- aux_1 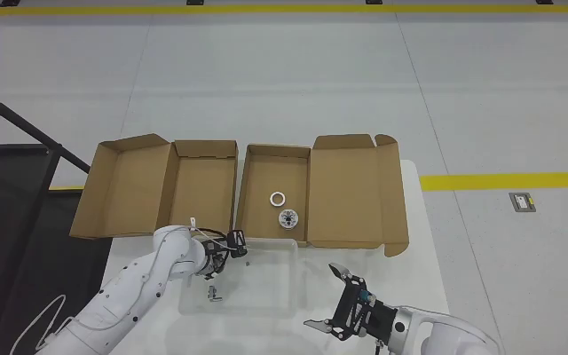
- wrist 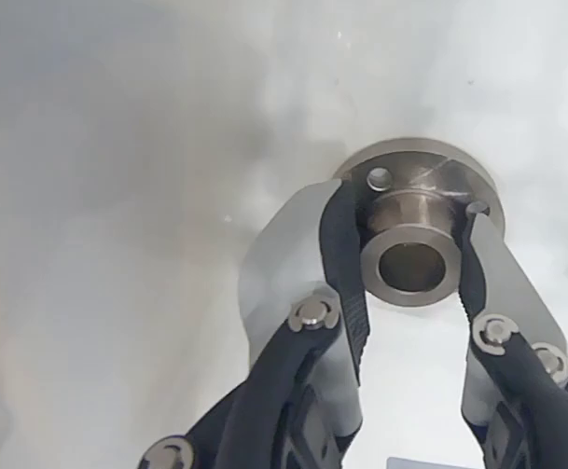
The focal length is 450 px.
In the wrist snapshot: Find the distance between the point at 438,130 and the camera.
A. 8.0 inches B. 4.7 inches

B

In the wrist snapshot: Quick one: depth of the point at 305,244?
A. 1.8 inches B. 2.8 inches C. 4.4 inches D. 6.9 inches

C

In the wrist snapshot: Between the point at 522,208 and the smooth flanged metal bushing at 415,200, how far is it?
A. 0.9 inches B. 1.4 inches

B

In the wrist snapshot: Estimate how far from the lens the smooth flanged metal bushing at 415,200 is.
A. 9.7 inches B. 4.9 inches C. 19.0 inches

B

